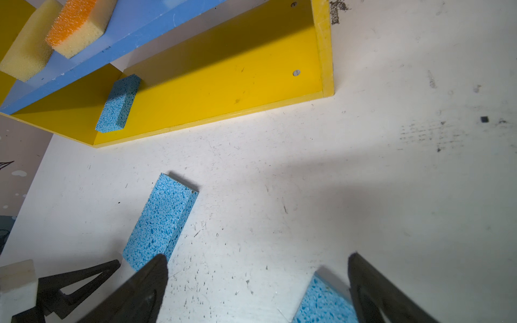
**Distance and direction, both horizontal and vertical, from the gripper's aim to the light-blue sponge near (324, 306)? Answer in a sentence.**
The lateral and vertical move bringing the gripper in line with the light-blue sponge near (324, 306) is 54 mm to the right and 79 mm down.

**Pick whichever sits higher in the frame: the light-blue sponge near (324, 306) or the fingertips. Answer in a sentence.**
In the frame, the fingertips appear higher than the light-blue sponge near (324, 306).

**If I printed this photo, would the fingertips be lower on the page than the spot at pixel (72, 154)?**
Yes.

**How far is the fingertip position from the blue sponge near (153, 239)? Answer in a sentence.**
Right now, the blue sponge near (153, 239) is 215 mm from the gripper tips.

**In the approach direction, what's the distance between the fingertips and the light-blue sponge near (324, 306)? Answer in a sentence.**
The light-blue sponge near (324, 306) lies ahead of the gripper tips, along the gripper axis, by 21 mm.

